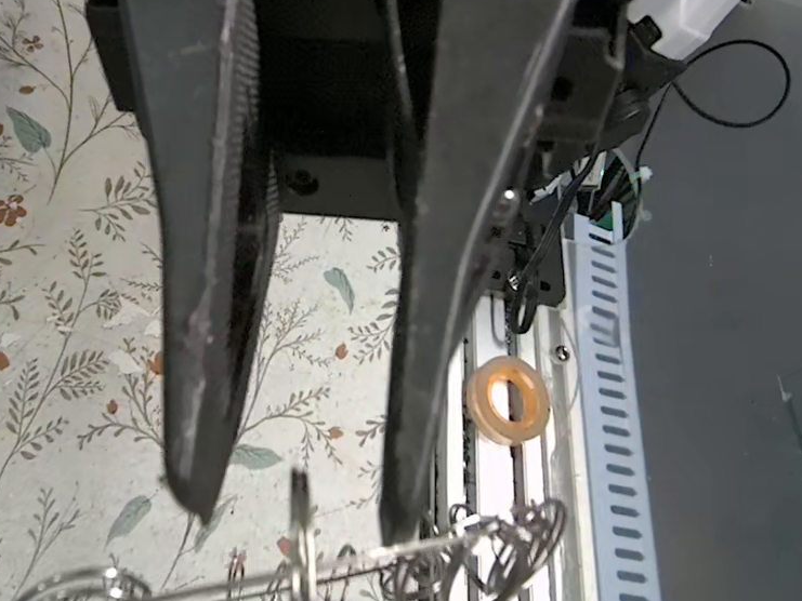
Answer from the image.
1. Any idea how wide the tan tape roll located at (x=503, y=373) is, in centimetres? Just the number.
5.0
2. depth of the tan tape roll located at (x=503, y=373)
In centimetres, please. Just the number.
43.3
